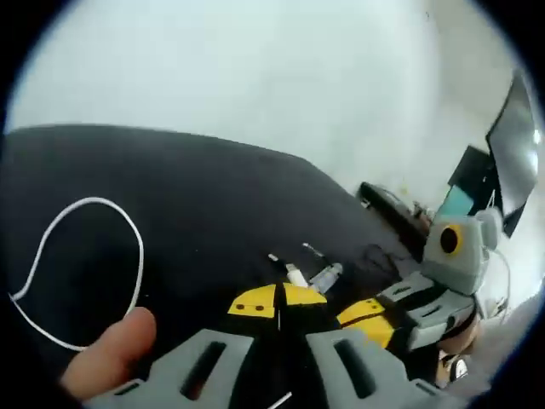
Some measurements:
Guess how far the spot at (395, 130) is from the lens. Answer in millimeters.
The depth is 941 mm.

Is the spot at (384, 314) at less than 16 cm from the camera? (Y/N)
Y

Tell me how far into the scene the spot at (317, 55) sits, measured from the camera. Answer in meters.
I'd estimate 0.394 m.

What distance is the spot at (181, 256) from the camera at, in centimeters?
About 13.1 cm.

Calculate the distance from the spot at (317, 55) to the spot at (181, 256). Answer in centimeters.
They're about 59.3 cm apart.

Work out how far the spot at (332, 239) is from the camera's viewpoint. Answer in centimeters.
The depth is 27.6 cm.

